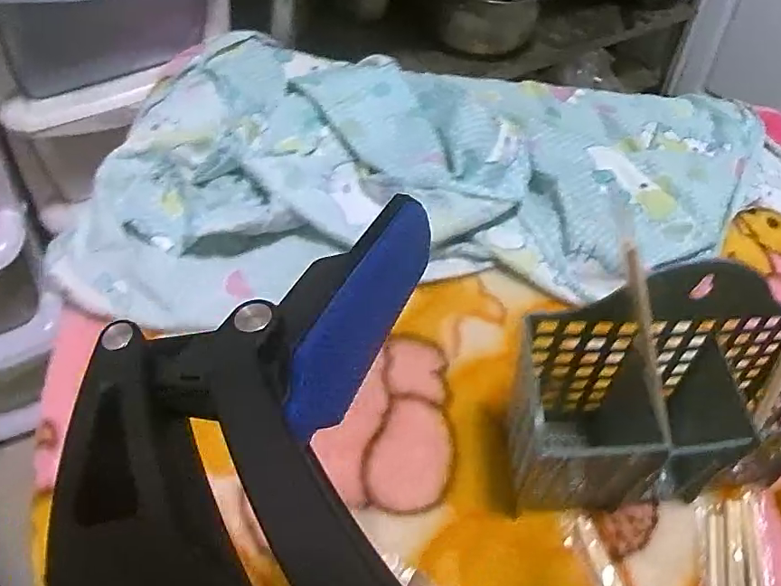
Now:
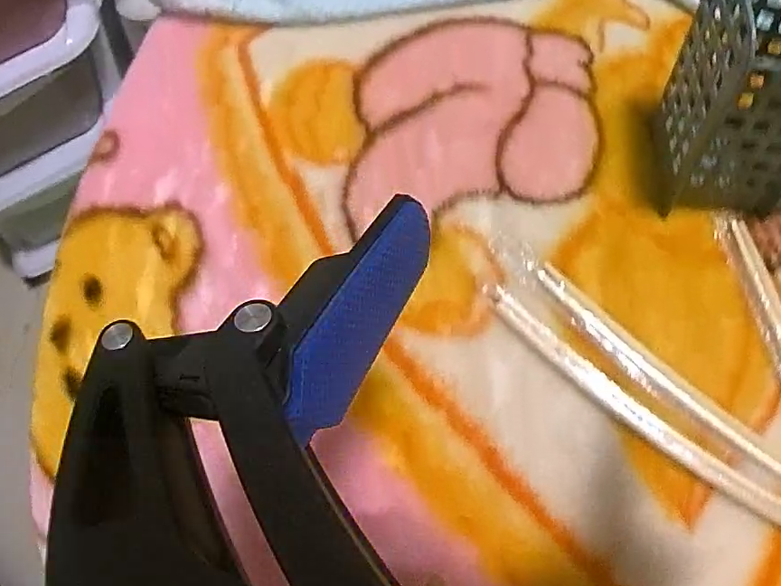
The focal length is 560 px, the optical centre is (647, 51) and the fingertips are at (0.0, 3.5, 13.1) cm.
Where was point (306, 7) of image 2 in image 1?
[187, 315]
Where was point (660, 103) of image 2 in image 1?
[507, 414]
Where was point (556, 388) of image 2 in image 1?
out of view
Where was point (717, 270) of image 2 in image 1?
[565, 563]
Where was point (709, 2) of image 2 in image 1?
[527, 356]
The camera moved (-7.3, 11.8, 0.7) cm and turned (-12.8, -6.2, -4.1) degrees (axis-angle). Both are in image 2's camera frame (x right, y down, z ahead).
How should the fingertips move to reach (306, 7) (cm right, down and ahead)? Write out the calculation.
Same point in image 1: (187, 315)
Lens distortion: too large to triangulate
Depth by eye ≈ 29.3 cm
Right of the camera ≈ -20.6 cm
Down from the camera ≈ -2.7 cm
Offset = (right, down, depth) − fingertips = (-20.6, -2.7, 29.3) − (0.0, 3.5, 13.1) = (-20.6, -6.2, 16.2) cm
If I closed now, would that point be between the fingertips? no
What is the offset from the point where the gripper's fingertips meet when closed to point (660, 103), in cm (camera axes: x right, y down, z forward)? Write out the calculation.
Same point in image 1: (507, 414)
Lens distortion: too large to triangulate
Depth by eye ≈ 32.4 cm
Right of the camera = (x − centre x) × depth ÷ focal length = (660 − 647) × 32.4 ÷ 560 = 0.8 cm
Down from the camera = (y − centre y) × depth ÷ focal length = (103 − 51) × 32.4 ÷ 560 = 3.0 cm
Offset = (right, down, depth) − fingertips = (0.8, 3.0, 32.4) − (0.0, 3.5, 13.1) = (0.8, -0.5, 19.3) cm
If I closed now, would that point be between the fingertips? no
